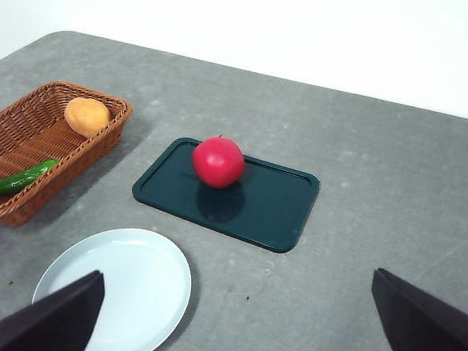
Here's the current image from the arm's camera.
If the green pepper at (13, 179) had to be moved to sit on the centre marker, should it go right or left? right
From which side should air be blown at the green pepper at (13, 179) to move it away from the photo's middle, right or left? right
